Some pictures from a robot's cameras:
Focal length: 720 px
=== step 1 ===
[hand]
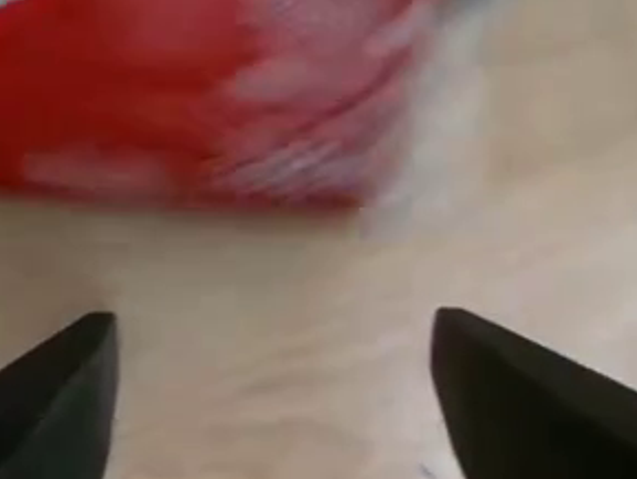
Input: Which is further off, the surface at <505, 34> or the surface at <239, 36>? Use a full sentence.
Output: Measured from the camera, the farther of the surface at <505, 34> and the surface at <239, 36> is the surface at <505, 34>.
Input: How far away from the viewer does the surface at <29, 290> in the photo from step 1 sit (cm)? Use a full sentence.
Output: The z-distance from the camera to the surface at <29, 290> in the photo from step 1 is 10.0 cm.
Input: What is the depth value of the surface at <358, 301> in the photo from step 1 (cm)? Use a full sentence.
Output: The camera depth at the surface at <358, 301> in the photo from step 1 is 13.3 cm.
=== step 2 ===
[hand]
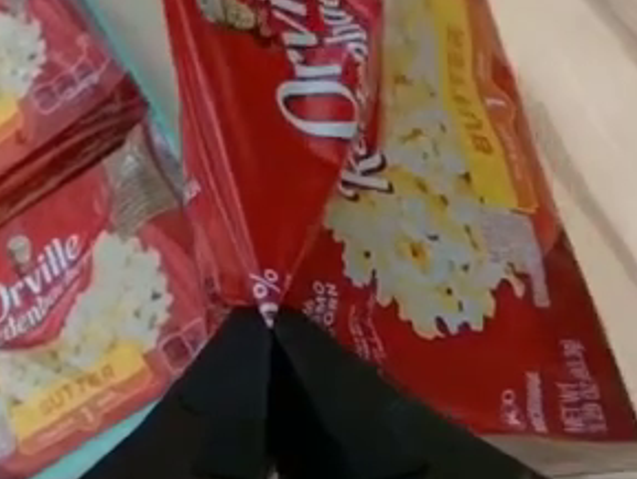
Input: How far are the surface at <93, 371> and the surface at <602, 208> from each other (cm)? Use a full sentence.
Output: The 3D distance between the surface at <93, 371> and the surface at <602, 208> comes to 19.5 cm.
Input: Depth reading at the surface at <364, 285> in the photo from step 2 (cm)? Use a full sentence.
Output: Looking through the camera, the surface at <364, 285> in the photo from step 2 is about 11.7 cm away.
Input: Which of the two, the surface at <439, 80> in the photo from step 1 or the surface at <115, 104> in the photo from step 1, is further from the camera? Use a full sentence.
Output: Between the surface at <439, 80> in the photo from step 1 and the surface at <115, 104> in the photo from step 1, the object deeper in the scene is the surface at <439, 80> in the photo from step 1.
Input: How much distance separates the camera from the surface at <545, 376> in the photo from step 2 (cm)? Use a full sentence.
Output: The depth of the surface at <545, 376> in the photo from step 2 is 13.7 cm.
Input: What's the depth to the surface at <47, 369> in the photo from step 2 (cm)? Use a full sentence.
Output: The camera sees the surface at <47, 369> in the photo from step 2 at a depth of 25.6 cm.
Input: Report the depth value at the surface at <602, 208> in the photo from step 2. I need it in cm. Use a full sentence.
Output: The depth of the surface at <602, 208> in the photo from step 2 is 27.7 cm.
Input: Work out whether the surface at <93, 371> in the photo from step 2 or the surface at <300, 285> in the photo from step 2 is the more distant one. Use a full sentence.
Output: When the surface at <93, 371> in the photo from step 2 and the surface at <300, 285> in the photo from step 2 are compared by camera distance, the farther is the surface at <93, 371> in the photo from step 2.
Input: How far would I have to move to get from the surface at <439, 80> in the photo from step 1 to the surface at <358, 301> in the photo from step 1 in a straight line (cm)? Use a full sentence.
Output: The vector from the surface at <439, 80> in the photo from step 1 to the surface at <358, 301> in the photo from step 1 has a length of 4.1 cm.
